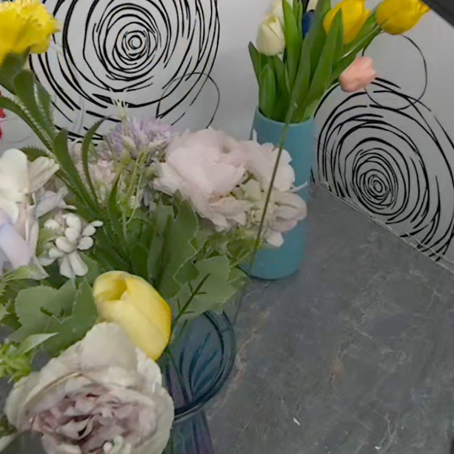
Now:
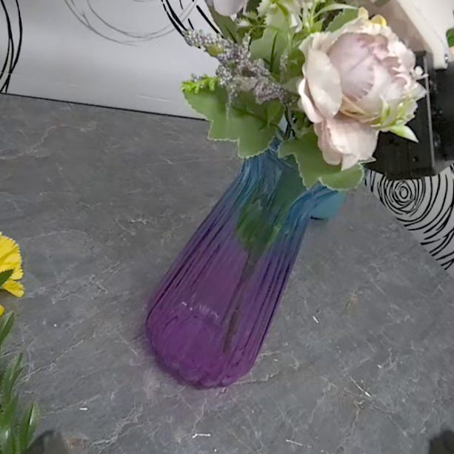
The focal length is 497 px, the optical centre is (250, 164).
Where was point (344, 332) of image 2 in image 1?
[332, 420]
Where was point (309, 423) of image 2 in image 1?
out of view
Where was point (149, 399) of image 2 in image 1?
out of view
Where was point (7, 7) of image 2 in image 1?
out of view
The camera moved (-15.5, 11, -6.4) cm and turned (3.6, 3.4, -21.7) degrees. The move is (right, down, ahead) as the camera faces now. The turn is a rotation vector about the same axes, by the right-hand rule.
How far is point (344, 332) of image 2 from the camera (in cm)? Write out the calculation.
Match in image 1: (332, 420)
Lens distortion: small, but non-square pixels can throw off triangulation
Depth by eye: about 56.3 cm
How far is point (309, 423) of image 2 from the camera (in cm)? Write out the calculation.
Match in image 1: out of view, so can't triangulate
Depth by eye: about 44.1 cm
